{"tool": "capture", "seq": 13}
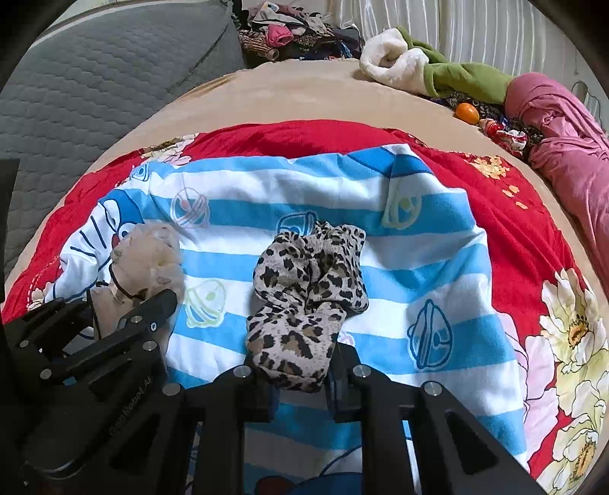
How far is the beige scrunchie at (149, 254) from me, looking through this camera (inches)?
around 5 in
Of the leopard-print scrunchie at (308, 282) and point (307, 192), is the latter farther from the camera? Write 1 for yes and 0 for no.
1
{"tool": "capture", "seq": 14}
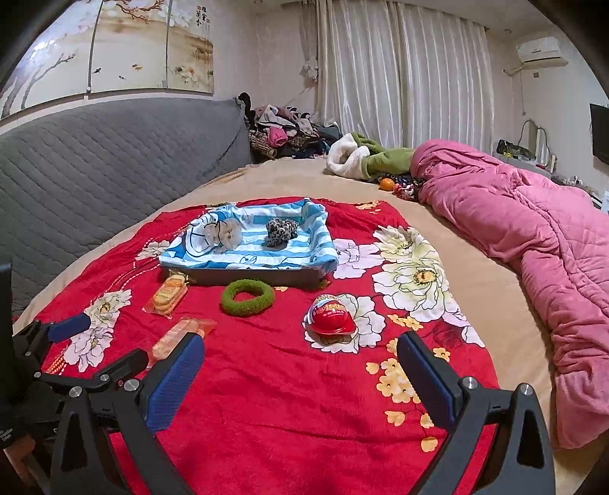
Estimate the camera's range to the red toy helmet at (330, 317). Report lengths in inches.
around 11 in
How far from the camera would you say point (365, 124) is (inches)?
around 86 in
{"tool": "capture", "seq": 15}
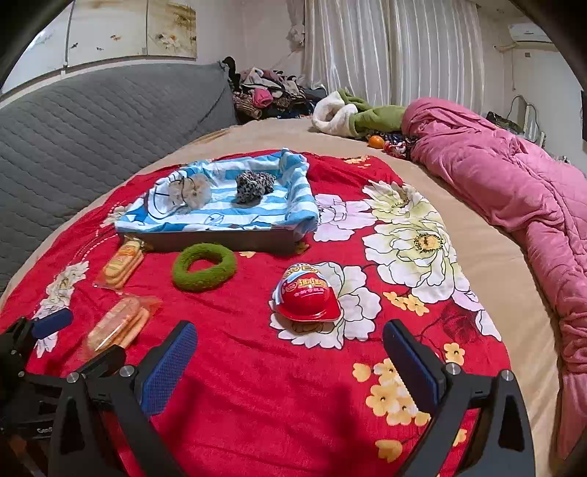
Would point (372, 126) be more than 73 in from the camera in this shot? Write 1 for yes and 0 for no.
0
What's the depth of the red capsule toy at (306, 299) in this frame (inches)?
around 7 in
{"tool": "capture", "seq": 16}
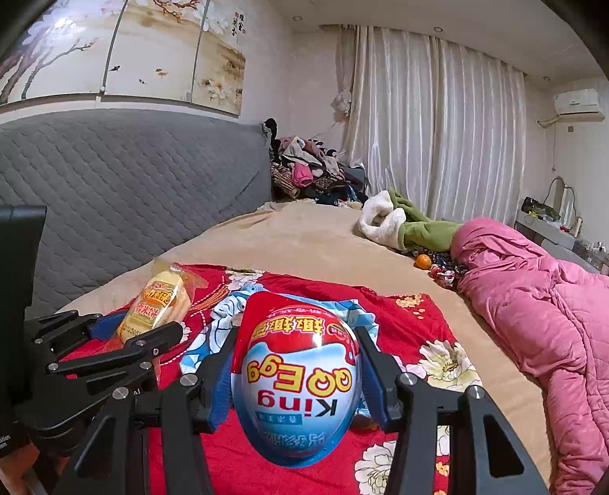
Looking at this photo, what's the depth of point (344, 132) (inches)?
around 98 in
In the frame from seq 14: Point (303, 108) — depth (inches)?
around 90 in
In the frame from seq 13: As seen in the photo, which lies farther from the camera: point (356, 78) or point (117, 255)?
point (356, 78)
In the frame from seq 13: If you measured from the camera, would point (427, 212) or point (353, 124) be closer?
point (427, 212)
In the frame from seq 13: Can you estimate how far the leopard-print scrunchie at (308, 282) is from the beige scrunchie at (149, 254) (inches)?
around 4 in
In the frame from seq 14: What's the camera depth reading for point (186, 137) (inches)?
around 41 in
